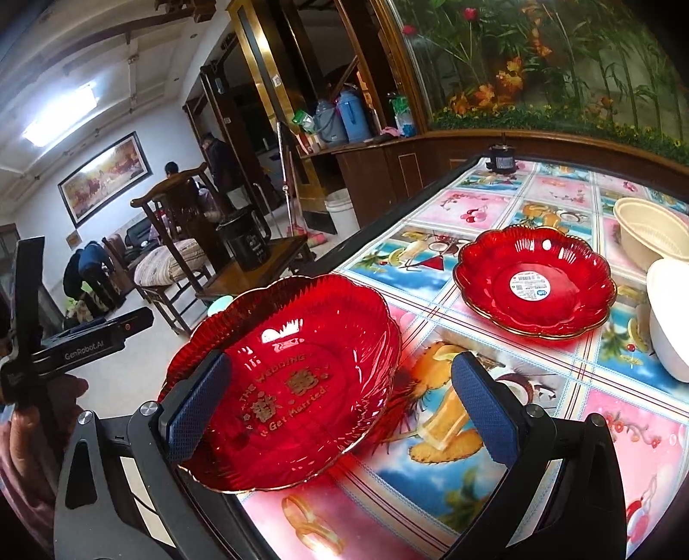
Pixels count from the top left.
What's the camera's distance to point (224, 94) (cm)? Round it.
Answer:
270cm
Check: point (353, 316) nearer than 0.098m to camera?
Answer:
No
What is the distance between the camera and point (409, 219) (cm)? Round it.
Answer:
39cm
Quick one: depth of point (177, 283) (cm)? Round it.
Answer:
143cm
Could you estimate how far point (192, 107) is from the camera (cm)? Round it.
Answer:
337cm
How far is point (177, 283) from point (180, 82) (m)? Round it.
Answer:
4.03m
